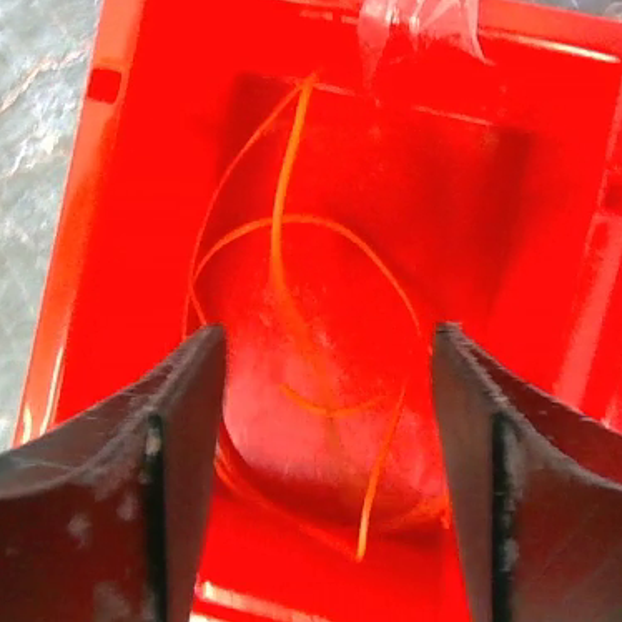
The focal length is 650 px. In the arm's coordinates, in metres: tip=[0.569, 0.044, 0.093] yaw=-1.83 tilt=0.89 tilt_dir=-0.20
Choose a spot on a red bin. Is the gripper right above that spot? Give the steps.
Red bin: pixel (90, 198)
Where the gripper would land: (342, 321)
Gap right in the picture ≈ -0.050 m
Gap up in the picture ≈ 0.033 m
Picture right, in the arm's axes = (cos(yaw), sin(yaw)) = (cos(-1.83), sin(-1.83)) = (-0.256, -0.967)
Picture up, in the arm's axes = (-sin(yaw), cos(yaw)) = (0.967, -0.256)
Move = gap right × picture right + gap up × picture up = -0.050 × (-0.256, -0.967) + 0.033 × (0.967, -0.256) = (0.045, 0.040) m
New position = tip + move = (0.569, 0.044) + (0.045, 0.040) = (0.614, 0.084) m
Distance to move = √(0.045² + 0.040²) = 0.060 m
Lined up (within 0.02 m)? 0.060 ≥ 0.02, so no
